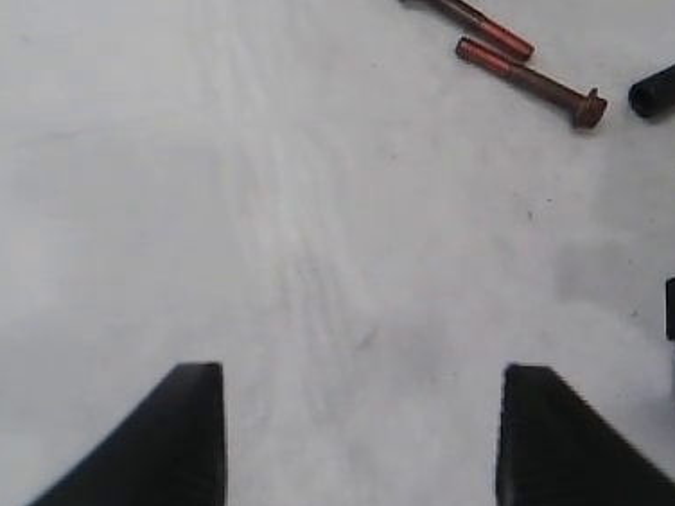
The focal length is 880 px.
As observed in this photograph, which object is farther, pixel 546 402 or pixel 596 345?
pixel 596 345

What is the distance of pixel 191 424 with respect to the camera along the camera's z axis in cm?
9.9

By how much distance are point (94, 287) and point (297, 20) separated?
153 millimetres

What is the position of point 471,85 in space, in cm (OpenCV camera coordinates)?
(6.3, -7.9, 40.9)

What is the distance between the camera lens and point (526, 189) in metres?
0.395

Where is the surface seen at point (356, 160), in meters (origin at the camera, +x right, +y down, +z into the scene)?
(0.008, -0.040, 0.381)

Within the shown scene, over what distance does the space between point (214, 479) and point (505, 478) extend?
3.7 centimetres

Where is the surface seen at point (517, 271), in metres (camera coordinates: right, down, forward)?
(0.077, 0.008, 0.380)

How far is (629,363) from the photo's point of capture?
14.81 inches

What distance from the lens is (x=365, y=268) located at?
1.197ft

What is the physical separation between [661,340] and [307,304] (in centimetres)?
15.5

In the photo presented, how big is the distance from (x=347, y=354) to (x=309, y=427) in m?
0.032

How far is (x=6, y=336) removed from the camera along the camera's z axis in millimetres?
325

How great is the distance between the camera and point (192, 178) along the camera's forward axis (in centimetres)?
36.2

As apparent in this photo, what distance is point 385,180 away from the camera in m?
0.381

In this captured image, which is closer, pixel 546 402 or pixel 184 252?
pixel 546 402

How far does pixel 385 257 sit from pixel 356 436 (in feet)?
0.243

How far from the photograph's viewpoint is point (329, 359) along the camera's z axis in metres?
0.348

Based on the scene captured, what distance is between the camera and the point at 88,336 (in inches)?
13.03

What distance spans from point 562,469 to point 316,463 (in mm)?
250

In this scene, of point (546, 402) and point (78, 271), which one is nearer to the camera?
point (546, 402)
